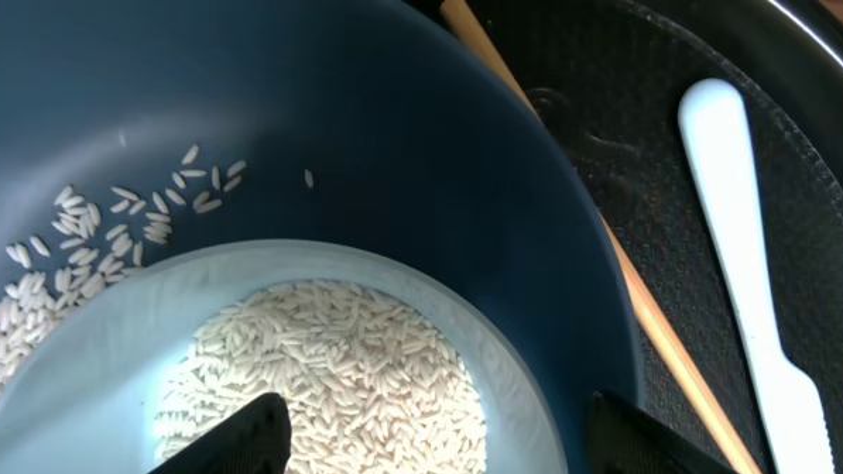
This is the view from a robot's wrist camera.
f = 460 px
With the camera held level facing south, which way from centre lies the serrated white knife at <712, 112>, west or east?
west
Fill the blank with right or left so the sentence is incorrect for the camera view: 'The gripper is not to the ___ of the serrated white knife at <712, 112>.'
left
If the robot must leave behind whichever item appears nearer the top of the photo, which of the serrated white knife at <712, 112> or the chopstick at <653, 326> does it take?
the chopstick
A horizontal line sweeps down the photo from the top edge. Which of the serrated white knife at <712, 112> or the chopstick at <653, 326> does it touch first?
the serrated white knife
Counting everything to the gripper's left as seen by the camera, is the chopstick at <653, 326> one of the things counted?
no
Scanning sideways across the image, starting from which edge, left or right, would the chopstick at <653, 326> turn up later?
left
